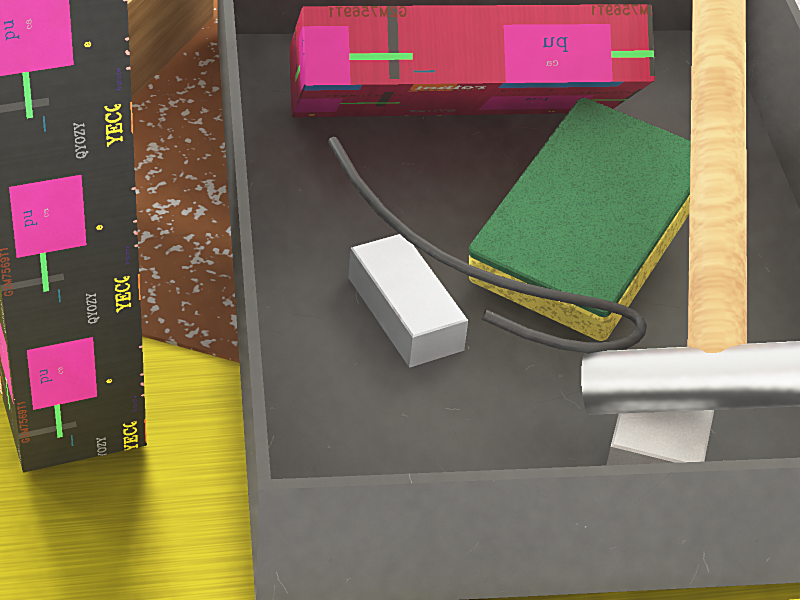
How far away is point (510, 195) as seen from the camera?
84.3cm

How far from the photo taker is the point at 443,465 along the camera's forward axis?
2.521ft

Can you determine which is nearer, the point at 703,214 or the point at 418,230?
the point at 703,214

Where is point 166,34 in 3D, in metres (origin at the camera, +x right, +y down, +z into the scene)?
(-0.127, -0.145, 0.958)

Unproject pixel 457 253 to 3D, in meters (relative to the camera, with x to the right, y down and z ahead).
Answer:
(0.029, -0.023, 0.870)

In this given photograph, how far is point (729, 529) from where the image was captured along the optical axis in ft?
2.32

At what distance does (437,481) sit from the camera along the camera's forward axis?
66.7cm

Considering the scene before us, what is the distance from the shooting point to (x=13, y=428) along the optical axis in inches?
29.70

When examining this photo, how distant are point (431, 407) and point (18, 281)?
20.6cm

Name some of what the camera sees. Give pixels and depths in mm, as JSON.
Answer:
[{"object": "sponge", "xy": [589, 215], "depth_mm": 834}]

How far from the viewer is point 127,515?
0.74m

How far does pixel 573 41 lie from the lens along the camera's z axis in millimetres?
864

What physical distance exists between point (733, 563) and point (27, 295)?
12.06 inches

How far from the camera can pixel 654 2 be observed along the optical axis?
1008 millimetres

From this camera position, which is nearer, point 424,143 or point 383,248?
point 383,248

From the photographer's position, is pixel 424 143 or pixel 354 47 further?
pixel 424 143

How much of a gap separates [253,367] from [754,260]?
0.30 m

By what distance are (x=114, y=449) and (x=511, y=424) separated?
0.579 feet
